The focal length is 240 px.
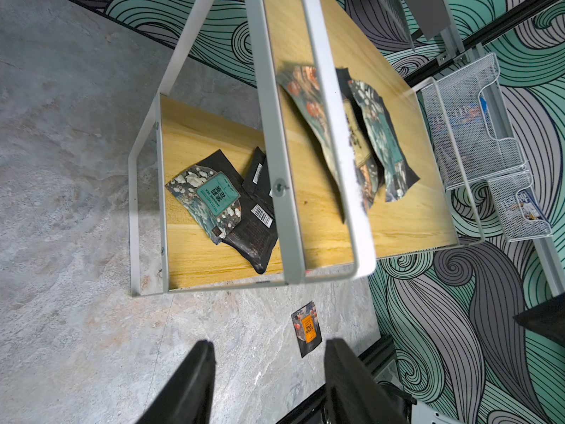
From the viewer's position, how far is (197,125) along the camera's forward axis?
280 millimetres

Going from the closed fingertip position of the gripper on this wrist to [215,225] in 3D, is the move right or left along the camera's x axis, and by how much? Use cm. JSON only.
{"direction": "left", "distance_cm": 6.8}

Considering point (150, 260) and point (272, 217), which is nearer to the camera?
point (272, 217)

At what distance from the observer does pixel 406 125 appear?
0.863 feet

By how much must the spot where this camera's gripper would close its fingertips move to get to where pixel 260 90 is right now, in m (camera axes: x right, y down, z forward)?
(-0.006, -0.108, 0.023)

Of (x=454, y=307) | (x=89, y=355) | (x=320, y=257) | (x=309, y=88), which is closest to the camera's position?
(x=320, y=257)

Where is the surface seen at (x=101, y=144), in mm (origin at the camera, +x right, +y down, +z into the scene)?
(-273, -95, 345)

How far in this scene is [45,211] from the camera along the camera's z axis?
0.928 feet

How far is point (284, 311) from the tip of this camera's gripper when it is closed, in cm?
44.1

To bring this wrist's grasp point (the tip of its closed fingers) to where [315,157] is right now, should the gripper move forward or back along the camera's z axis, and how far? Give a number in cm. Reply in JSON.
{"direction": "forward", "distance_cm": 2.5}

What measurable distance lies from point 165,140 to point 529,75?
0.833 metres

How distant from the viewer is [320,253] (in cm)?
10.4

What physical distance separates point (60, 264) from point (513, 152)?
34.99 inches

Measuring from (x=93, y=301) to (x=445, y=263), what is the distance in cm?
84.2

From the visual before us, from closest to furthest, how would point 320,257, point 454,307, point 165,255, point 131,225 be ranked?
1. point 320,257
2. point 165,255
3. point 131,225
4. point 454,307

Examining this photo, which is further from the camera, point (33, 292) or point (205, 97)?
point (205, 97)

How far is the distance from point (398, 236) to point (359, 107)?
92mm

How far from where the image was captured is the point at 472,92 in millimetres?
633

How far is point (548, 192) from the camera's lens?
1.906 feet

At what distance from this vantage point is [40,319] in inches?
10.14

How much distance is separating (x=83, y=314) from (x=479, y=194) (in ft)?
2.917

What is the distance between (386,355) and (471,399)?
0.722ft

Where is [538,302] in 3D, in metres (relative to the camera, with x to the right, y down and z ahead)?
(0.611, 0.203, 0.597)

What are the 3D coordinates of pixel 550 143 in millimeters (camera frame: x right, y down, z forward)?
(611, -146, 579)

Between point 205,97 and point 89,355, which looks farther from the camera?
point 205,97

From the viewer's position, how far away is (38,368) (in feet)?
0.812

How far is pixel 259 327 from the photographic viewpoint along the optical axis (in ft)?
1.503
